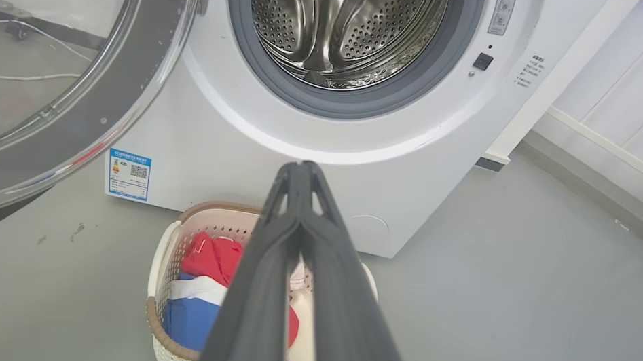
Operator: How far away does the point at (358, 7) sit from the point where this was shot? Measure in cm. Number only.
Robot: 77.0
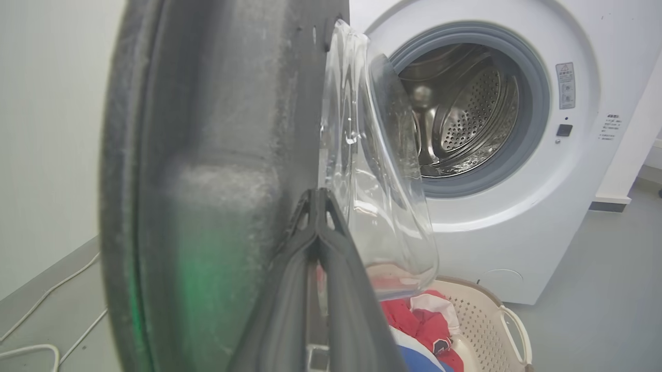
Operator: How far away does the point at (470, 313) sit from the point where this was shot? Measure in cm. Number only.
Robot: 55.5
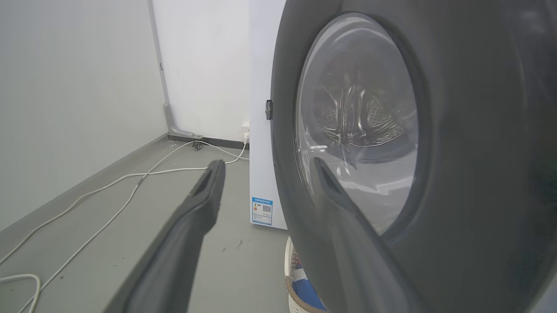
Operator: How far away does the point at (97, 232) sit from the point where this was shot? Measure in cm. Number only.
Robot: 72.0
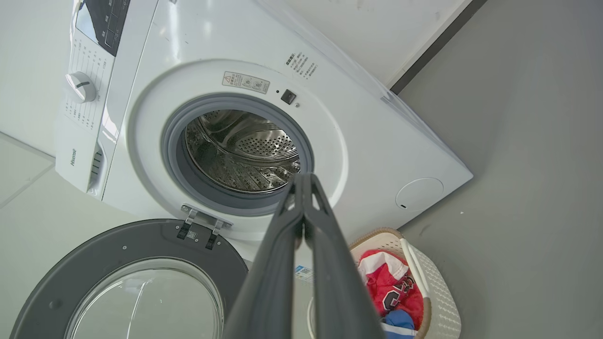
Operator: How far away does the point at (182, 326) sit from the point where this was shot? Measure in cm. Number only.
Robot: 49.3
